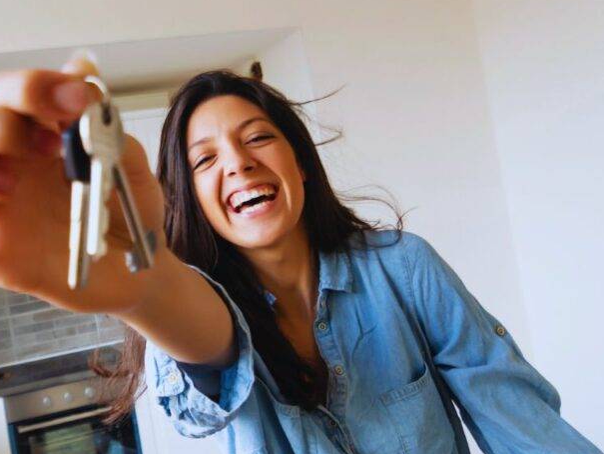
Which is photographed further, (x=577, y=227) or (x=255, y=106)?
(x=577, y=227)

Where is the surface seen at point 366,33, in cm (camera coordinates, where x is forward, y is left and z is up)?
(291, -28, 83)

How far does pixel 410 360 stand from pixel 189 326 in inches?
17.3

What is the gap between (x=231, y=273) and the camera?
1.06 m

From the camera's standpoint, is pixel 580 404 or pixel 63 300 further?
pixel 580 404

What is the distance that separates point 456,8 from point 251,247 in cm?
239

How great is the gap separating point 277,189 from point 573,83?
1.90m

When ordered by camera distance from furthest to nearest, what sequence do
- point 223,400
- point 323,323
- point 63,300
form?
point 323,323 > point 223,400 > point 63,300

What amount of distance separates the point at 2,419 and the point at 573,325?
94.5 inches

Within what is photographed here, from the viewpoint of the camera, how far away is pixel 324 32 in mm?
2844

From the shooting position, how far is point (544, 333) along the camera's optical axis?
2990 mm

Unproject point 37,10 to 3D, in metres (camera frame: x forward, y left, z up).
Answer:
(2.52, 1.01, 0.82)

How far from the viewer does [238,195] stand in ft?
3.24

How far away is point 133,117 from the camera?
3.21 meters

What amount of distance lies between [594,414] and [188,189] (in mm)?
2322

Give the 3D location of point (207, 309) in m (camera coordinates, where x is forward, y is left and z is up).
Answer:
(0.74, 0.11, -0.09)

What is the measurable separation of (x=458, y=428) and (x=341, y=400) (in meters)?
0.27

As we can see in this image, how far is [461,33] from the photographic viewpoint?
3.04 meters

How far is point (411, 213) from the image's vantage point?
293 cm

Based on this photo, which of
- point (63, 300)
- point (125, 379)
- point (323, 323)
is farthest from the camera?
point (125, 379)

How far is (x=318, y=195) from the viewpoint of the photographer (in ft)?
3.77

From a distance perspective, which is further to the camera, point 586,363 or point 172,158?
point 586,363

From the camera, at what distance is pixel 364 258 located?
42.4 inches
